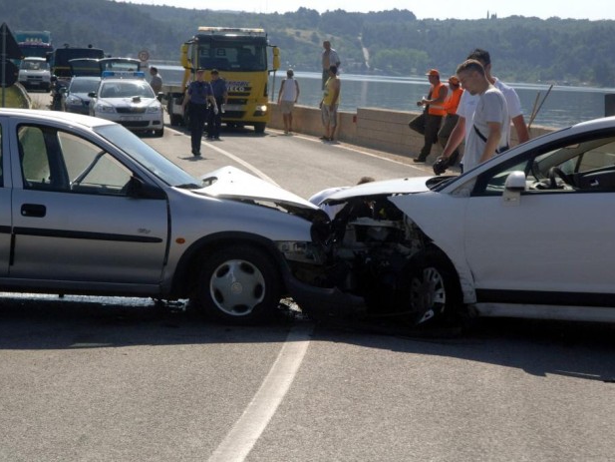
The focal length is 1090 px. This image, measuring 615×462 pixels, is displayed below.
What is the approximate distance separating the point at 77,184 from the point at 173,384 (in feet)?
7.61

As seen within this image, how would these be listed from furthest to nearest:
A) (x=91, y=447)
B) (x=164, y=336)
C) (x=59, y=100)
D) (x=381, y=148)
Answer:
(x=59, y=100) → (x=381, y=148) → (x=164, y=336) → (x=91, y=447)

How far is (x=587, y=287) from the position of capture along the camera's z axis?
291 inches

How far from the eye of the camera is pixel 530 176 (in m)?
8.11

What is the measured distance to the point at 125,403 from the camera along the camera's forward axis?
19.5 feet

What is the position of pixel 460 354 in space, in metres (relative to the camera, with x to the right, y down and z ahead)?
(1.02, 0.83, 7.28)

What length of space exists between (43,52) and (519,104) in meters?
69.4

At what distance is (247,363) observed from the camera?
6860 mm

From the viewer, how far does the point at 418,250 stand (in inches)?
323

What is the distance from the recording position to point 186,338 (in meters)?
7.57

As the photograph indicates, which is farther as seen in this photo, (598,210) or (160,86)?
(160,86)

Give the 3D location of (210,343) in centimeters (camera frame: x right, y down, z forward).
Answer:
(-66, 77, 743)

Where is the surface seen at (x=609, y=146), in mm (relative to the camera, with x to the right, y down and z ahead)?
(3226, -905, 11608)

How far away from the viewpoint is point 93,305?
8.88 meters

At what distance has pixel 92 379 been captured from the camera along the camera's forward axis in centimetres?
646

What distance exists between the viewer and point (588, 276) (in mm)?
7370

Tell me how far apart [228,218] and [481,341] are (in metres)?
2.02

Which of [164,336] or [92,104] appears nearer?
[164,336]

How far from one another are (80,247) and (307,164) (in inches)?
567

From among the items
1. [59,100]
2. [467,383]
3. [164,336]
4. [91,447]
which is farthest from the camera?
[59,100]

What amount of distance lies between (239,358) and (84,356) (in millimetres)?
1014

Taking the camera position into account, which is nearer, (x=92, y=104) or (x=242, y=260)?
(x=242, y=260)

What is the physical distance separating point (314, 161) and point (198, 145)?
2530 mm
